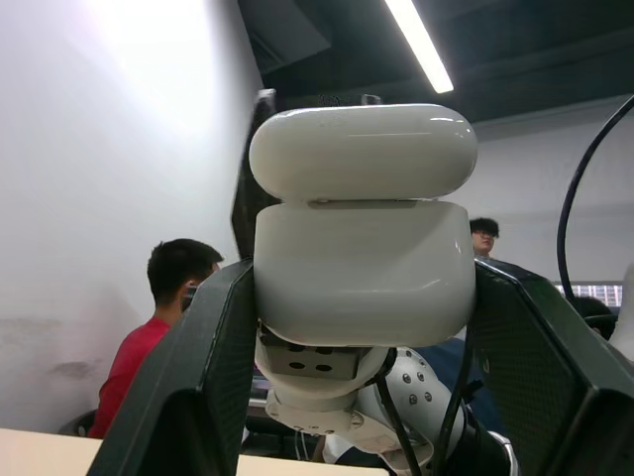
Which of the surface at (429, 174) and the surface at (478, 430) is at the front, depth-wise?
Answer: the surface at (429, 174)
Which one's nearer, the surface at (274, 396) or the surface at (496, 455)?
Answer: the surface at (274, 396)
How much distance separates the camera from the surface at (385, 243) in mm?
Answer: approximately 89 mm
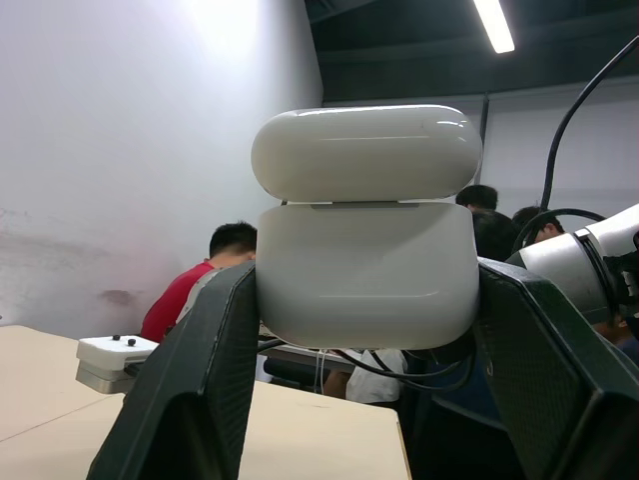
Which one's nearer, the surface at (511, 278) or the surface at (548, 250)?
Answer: the surface at (511, 278)
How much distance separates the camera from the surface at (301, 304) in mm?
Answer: approximately 87 mm
